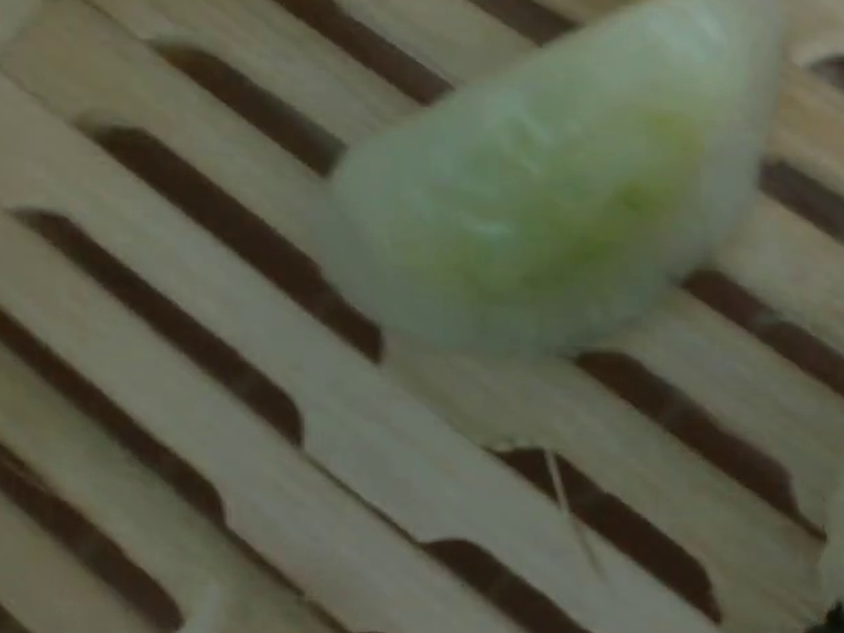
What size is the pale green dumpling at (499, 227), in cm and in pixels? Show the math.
Physical size ≈ 5.3 cm
Opposite edges: (350, 301), (775, 93)
Size in pixels = sqrt((775 - 350)^2 + (301 - 93)^2) = 473 px
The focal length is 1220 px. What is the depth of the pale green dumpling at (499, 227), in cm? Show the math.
Depth = focal length * physical size / size in pixels = 1220 * 5.3 / 473 = 13.7 cm
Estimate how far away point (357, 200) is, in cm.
13.7
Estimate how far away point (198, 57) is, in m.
0.157
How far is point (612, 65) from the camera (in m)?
0.126
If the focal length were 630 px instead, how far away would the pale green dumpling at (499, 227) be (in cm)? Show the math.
Depth = focal length * physical size / size in pixels = 630 * 5.3 / 473 = 7.1 cm
